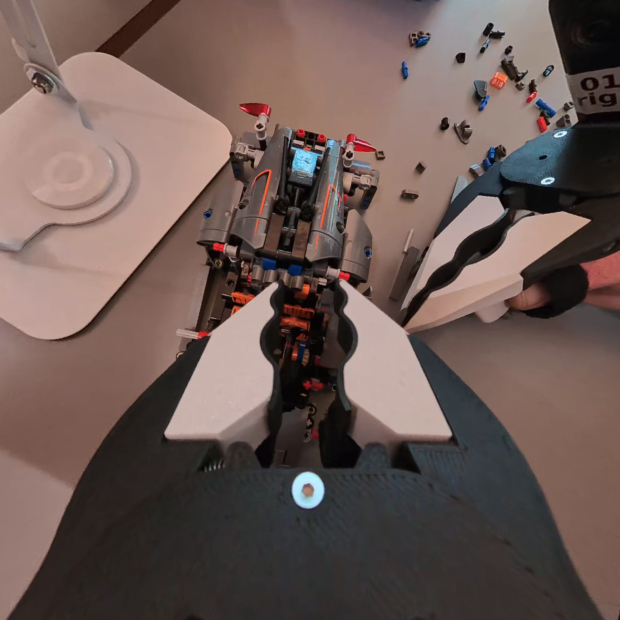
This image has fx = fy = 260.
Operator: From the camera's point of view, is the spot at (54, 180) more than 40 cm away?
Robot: No
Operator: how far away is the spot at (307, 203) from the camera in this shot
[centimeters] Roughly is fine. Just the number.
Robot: 16
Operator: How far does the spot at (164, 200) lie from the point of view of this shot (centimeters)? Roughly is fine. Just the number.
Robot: 21
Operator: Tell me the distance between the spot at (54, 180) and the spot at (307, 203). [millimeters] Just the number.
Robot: 201
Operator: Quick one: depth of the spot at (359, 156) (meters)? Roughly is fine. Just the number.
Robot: 0.25
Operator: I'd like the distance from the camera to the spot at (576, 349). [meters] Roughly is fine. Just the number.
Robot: 0.23
